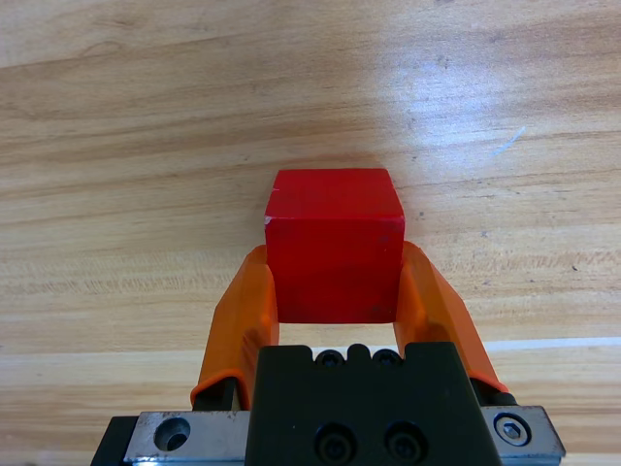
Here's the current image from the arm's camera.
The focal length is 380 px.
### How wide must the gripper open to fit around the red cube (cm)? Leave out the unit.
4.0

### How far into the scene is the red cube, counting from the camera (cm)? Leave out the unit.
10.9

